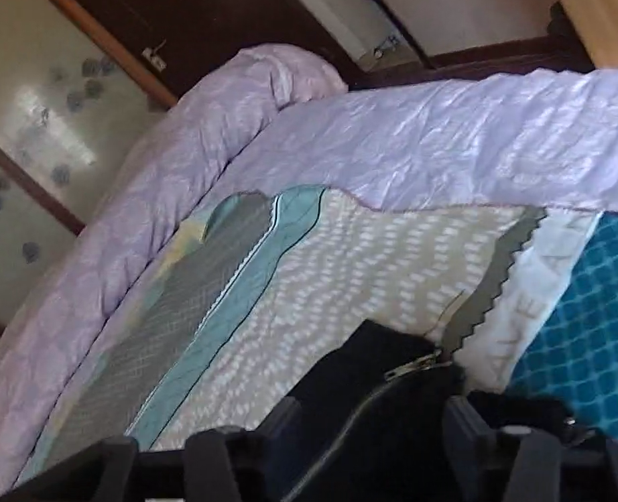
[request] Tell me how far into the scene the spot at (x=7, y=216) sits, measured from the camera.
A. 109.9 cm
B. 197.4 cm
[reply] B
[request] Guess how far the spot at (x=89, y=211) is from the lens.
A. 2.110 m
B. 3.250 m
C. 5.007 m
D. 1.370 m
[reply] A
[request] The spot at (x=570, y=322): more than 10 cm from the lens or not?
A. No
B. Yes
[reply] B
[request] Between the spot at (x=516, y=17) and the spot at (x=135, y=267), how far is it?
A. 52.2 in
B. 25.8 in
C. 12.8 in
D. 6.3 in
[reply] A
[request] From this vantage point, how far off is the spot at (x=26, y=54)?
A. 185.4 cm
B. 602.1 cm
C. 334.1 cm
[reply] A
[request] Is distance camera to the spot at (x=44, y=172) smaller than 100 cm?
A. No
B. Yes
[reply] A
